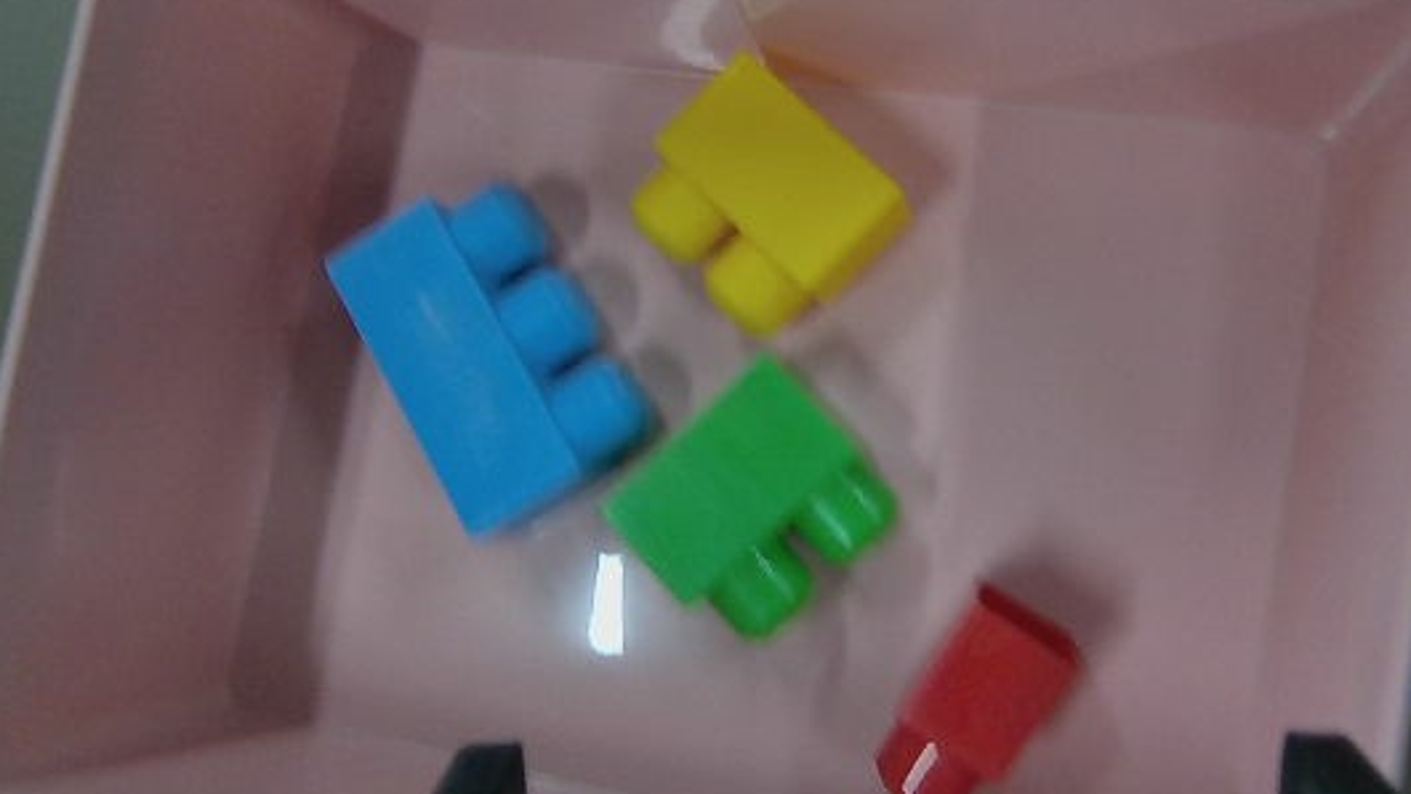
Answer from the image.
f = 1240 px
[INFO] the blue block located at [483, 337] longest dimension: 92 millimetres.
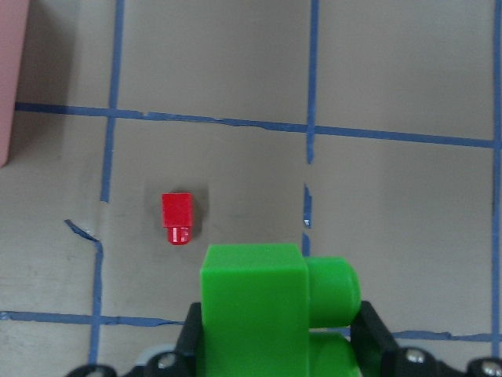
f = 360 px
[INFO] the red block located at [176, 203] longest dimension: 56 millimetres.
